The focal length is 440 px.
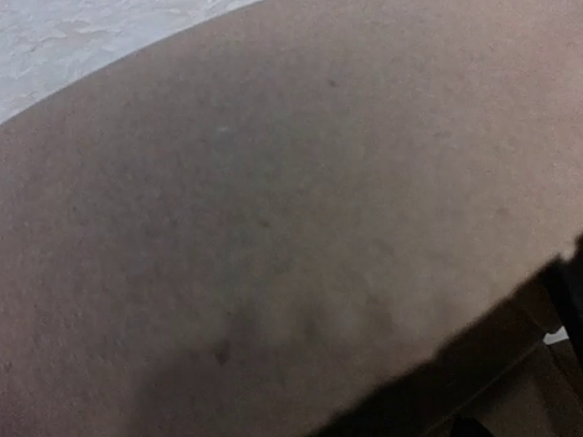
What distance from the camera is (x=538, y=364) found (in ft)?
0.44

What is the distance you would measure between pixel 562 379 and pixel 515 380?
2.0 cm

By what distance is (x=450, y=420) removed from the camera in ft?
0.41

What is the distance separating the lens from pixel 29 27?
0.25 meters

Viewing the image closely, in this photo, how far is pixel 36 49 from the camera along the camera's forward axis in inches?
9.19

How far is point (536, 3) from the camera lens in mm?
59

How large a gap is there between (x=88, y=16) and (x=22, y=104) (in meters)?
0.09

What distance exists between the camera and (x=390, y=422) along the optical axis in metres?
0.12

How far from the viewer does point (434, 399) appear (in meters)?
0.13

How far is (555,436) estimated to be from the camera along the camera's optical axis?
11.8 centimetres

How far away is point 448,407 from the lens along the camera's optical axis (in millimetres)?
126

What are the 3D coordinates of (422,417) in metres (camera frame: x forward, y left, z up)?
(0.125, -0.041, -0.063)

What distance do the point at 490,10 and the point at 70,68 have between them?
233 mm

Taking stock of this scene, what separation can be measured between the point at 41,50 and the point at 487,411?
0.30m

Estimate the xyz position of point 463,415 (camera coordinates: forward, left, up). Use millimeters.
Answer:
(126, -55, -64)

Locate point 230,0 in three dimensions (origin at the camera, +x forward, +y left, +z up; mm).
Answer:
(258, 40, 140)
